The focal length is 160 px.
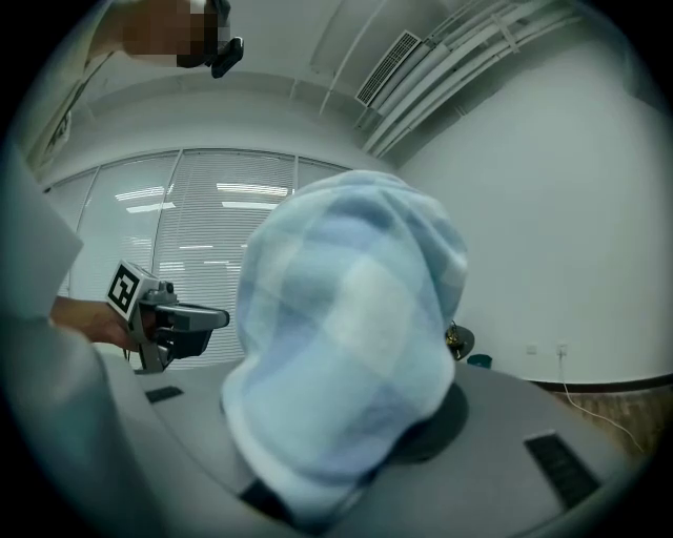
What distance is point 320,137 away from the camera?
1.481 meters

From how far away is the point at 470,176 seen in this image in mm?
1103

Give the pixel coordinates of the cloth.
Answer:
[342, 348]

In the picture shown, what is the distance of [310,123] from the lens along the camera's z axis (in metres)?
1.456

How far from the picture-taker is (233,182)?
41.92 inches

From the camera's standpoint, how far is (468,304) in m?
1.214

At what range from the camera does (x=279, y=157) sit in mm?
1261

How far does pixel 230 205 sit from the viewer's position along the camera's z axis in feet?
3.404

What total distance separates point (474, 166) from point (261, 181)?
192.0cm

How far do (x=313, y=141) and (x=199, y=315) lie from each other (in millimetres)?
1909

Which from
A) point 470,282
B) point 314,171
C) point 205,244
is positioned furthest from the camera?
point 314,171

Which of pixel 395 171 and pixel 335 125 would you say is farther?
pixel 395 171

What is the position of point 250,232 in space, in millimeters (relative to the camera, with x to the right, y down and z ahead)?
(-662, -257, 1079)

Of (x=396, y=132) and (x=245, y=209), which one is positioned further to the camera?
(x=396, y=132)

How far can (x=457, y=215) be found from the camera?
1283 mm

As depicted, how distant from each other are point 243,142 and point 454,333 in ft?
7.064

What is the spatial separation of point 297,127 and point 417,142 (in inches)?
57.53

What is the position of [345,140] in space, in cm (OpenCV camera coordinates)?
(7.1, -155.1, 163.2)
